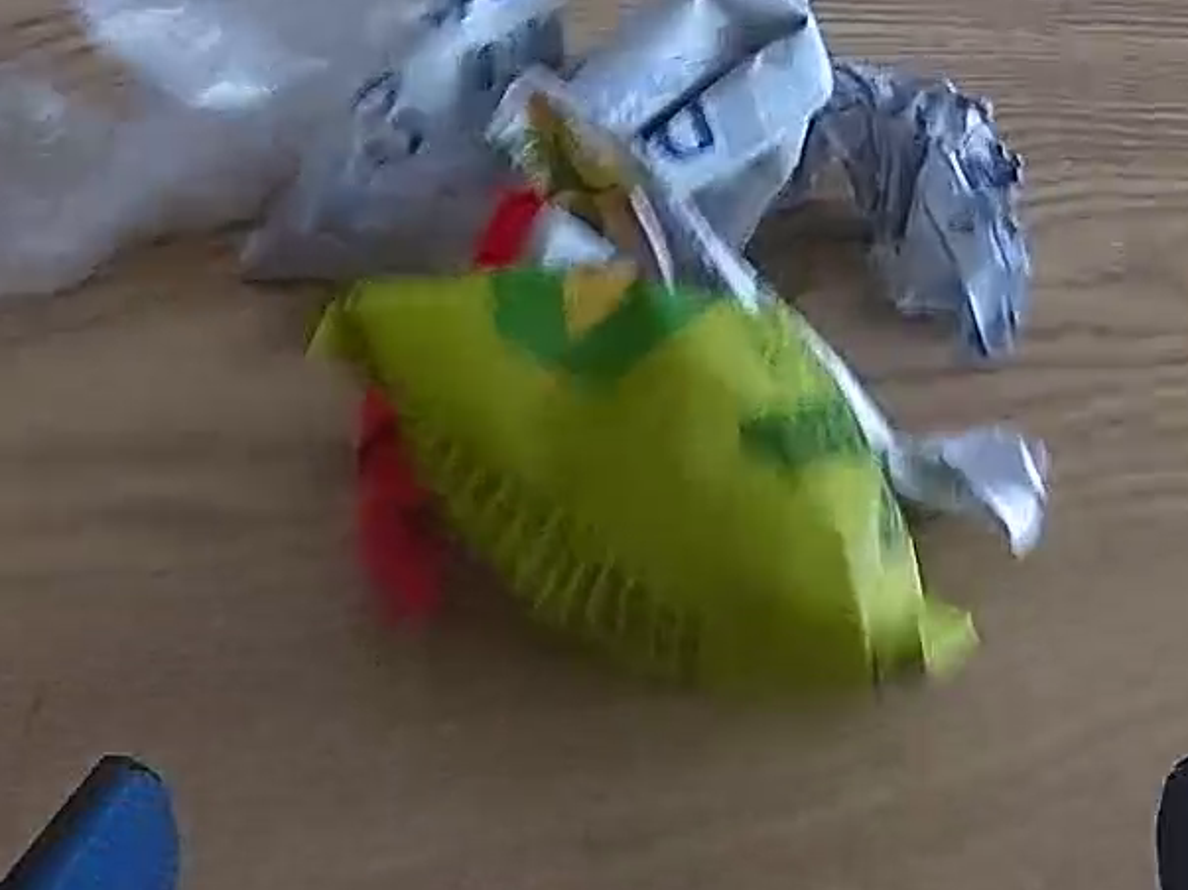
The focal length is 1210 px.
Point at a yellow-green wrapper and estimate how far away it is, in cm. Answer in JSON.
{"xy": [645, 455], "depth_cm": 14.3}
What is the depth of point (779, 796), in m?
0.166
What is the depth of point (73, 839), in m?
0.090
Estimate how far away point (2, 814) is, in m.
0.145
